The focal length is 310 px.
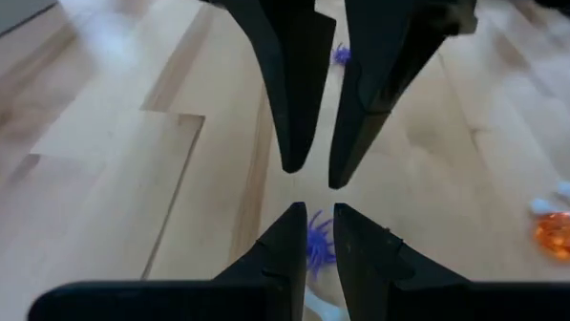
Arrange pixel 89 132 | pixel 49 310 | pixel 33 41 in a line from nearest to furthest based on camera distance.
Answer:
1. pixel 49 310
2. pixel 89 132
3. pixel 33 41

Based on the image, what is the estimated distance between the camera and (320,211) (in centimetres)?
15.7

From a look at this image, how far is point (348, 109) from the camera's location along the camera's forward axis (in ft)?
0.359

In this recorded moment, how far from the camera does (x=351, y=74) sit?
10.5 cm

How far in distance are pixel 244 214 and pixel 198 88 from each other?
0.356 feet

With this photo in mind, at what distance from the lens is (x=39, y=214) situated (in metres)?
0.147

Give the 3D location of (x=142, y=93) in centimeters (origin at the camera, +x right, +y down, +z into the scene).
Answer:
(-9.6, -4.6, 21.1)

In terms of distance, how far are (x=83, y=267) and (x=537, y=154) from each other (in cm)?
26.1

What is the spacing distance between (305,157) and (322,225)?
0.036 metres

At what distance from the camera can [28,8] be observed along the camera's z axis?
0.260m

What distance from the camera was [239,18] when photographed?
0.390ft

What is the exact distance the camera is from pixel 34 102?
0.652 ft

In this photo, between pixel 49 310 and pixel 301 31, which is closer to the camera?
pixel 49 310

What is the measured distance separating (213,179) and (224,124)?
43 millimetres

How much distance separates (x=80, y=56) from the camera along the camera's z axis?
0.236 metres

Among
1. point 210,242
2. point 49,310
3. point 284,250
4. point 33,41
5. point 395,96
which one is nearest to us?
point 49,310

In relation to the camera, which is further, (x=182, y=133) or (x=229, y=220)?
(x=182, y=133)

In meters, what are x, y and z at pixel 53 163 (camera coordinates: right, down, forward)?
(-0.124, 0.002, 0.167)

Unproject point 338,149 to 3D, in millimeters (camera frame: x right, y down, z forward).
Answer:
(20, -4, 118)

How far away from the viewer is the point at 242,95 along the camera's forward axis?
0.216 m

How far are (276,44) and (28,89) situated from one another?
188 mm

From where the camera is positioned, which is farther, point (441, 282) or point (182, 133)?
point (182, 133)

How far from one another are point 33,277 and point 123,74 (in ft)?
0.483
